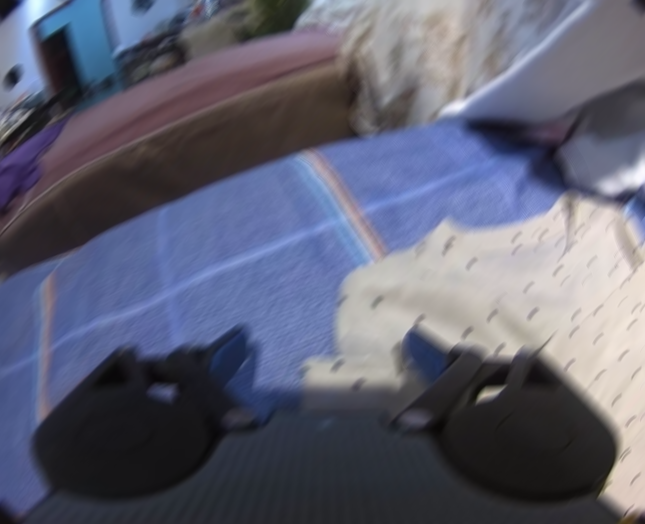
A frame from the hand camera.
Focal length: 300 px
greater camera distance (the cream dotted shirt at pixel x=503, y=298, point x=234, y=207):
point x=234, y=207
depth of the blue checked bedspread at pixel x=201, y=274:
22 cm
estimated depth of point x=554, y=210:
24 cm
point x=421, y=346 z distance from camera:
12 cm
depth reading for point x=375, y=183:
27 cm
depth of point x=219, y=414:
6 cm
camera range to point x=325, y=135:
80 cm
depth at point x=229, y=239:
23 cm
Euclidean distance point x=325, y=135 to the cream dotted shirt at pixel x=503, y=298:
73 cm
